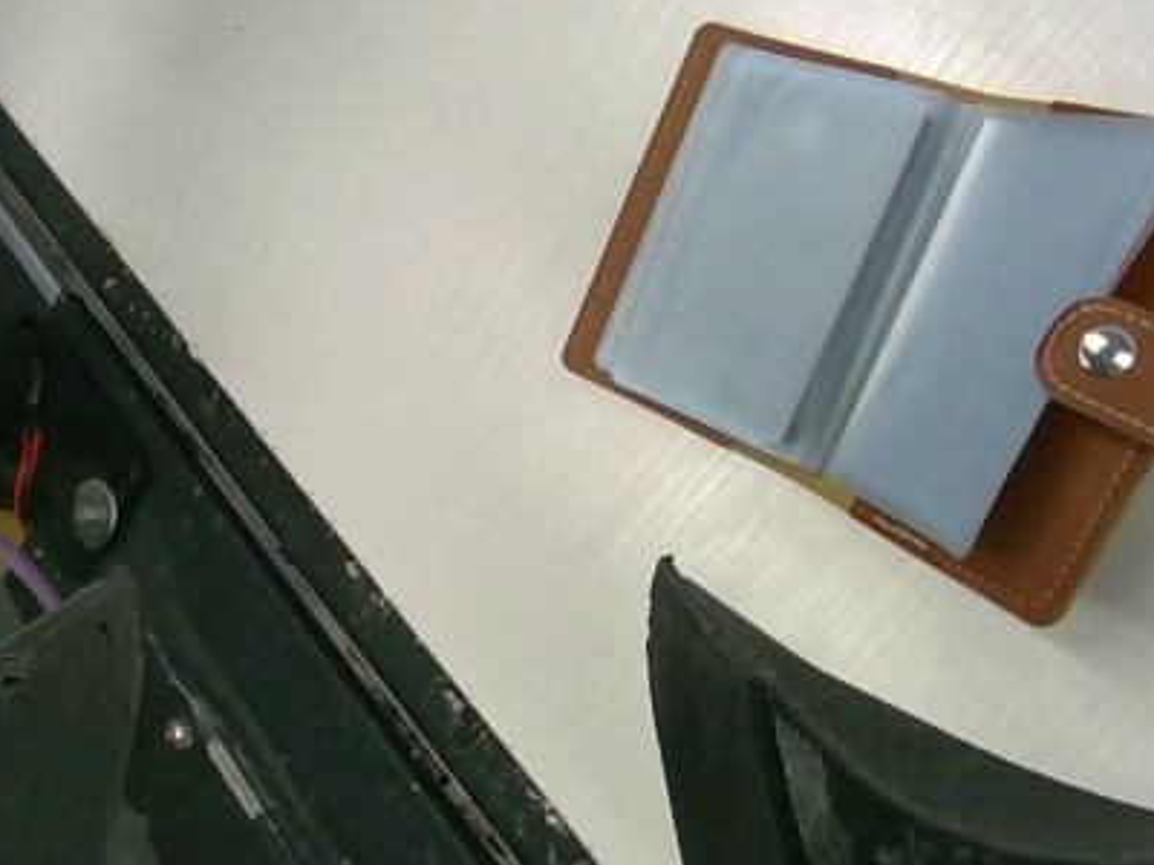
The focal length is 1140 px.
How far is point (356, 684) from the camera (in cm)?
39.2
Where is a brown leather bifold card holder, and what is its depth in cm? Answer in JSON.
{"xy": [944, 304], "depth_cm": 25.7}
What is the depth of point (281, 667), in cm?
41.4
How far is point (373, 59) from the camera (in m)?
0.40
